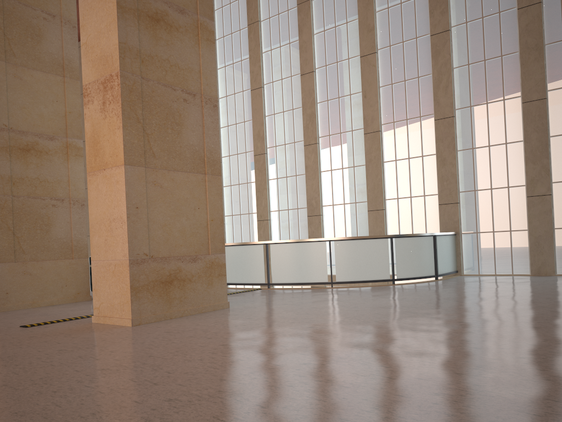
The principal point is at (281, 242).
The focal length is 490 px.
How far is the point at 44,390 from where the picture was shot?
5.86 meters

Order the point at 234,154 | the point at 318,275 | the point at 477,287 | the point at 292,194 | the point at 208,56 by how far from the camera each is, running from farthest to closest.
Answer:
1. the point at 234,154
2. the point at 292,194
3. the point at 318,275
4. the point at 477,287
5. the point at 208,56

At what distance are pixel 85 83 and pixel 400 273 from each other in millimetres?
11607

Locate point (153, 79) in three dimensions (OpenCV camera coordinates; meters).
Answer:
(-2.97, -3.82, 11.36)

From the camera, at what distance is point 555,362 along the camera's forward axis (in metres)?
5.99

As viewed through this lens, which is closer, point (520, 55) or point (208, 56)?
point (208, 56)

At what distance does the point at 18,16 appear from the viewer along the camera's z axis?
15.4 meters

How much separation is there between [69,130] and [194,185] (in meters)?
7.10

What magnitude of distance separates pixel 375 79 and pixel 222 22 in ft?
35.3

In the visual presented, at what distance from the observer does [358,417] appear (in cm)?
448

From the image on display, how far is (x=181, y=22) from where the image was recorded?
1212cm

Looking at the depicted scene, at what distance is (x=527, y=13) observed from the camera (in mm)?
17925

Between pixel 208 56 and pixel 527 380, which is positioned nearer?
pixel 527 380

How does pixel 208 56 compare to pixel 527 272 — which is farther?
pixel 527 272

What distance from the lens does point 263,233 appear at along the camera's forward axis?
2582cm

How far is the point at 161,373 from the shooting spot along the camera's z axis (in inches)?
252

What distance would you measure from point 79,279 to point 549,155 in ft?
56.8

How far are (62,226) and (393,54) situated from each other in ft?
50.2

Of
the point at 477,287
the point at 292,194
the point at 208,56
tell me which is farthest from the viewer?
the point at 292,194

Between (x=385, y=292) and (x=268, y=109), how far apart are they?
14301 mm

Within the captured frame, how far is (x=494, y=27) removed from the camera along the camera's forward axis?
18756 millimetres

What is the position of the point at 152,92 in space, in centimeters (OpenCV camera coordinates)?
(-299, -351, 1130)

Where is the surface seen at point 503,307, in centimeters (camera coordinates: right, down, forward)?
(485, 142, 1062)
